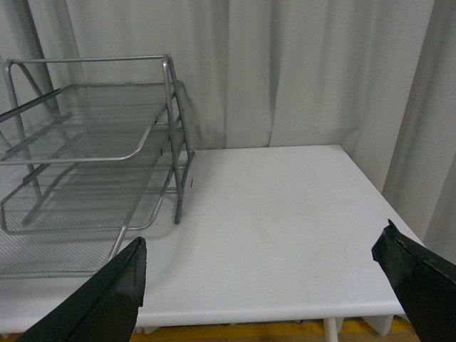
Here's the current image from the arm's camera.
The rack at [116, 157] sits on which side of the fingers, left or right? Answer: The side of the gripper that the rack at [116, 157] is on is the left.
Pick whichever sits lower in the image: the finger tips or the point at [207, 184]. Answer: The finger tips are lower in the image.
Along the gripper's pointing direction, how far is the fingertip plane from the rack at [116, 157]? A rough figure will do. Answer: The forward offset of the rack at [116, 157] from the gripper's fingertips along the tool axis is 27 cm.
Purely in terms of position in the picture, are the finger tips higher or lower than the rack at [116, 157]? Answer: In the picture, the finger tips appear lower than the rack at [116, 157].
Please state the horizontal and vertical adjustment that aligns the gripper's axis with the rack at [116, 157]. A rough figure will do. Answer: To center the rack at [116, 157] on the tool axis, the gripper moves 16 cm to the left and 10 cm down.
